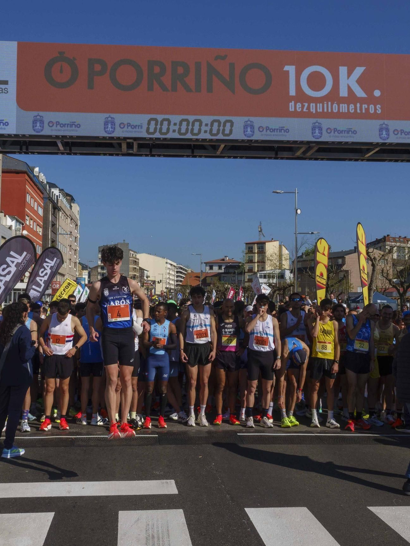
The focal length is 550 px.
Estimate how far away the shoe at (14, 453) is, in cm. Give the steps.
Edge pixels: (1, 455), (24, 450)
Physical size across the line of sight ≈ 26.0 cm
Size in pixels = sqrt((24 - 1)^2 + (455 - 450)^2) = 24 px
Depth = focal length * physical size / size in pixels = 550 * 26.0 / 24 = 595.8 cm
